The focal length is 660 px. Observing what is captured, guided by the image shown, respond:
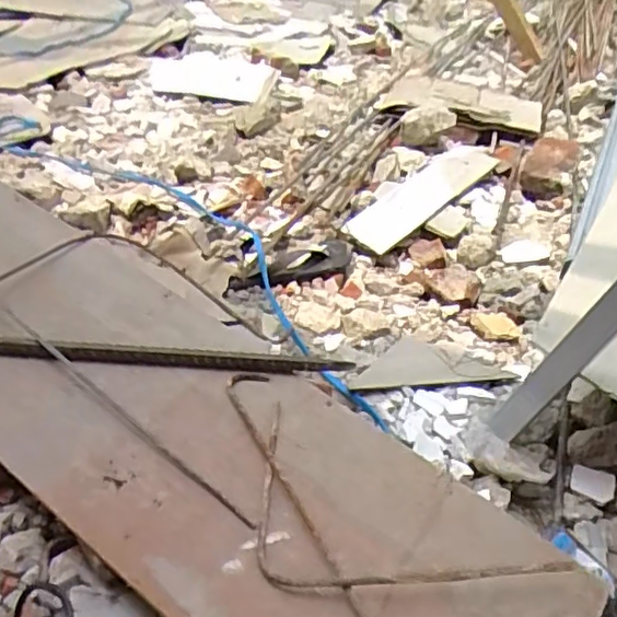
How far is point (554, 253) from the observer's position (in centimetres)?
120.3

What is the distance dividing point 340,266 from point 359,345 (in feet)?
0.550

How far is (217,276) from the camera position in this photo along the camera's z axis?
106.1cm

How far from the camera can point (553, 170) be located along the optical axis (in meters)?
1.335

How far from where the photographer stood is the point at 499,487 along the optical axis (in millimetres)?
747

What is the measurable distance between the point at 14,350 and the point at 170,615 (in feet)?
1.278

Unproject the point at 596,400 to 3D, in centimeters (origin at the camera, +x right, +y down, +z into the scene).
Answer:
(36.6, 11.7, 83.7)

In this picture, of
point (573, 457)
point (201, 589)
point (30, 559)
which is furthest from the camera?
point (573, 457)

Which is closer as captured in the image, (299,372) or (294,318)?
(299,372)

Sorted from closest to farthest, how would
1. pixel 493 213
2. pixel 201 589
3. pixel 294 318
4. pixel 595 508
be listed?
1. pixel 201 589
2. pixel 595 508
3. pixel 294 318
4. pixel 493 213

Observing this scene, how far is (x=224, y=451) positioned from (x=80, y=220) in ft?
2.080

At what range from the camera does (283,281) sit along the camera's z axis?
3.471 feet

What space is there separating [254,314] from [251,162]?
58.3 cm

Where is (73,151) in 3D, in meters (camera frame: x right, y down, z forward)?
(-0.512, -0.343, 1.438)

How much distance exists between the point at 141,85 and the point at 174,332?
1179 millimetres

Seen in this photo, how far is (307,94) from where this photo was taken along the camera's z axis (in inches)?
70.44

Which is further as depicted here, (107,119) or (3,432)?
(107,119)

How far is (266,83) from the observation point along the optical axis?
197.1cm

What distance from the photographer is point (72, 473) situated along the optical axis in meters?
0.660

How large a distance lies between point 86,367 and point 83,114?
103.2 cm

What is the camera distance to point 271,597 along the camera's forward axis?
57.9 centimetres

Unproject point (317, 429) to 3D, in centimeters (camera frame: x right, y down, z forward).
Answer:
(1.0, 13.5, 73.4)
